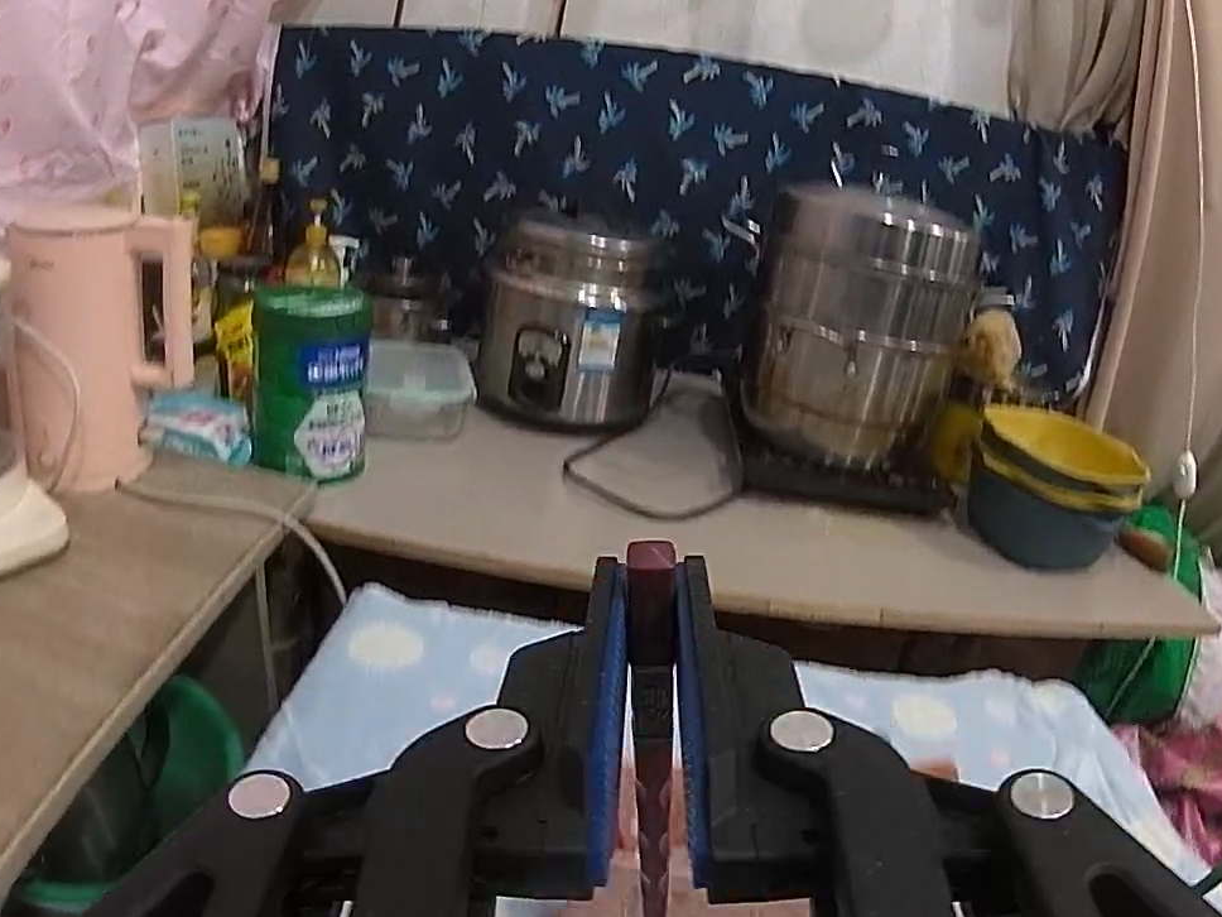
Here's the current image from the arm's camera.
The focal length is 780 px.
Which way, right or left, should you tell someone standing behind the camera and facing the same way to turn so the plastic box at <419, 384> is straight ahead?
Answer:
left
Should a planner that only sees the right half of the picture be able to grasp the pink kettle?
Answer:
no
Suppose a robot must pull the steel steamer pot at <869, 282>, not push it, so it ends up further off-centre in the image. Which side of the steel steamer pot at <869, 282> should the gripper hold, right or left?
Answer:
right
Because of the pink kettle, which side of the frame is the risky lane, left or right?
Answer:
left
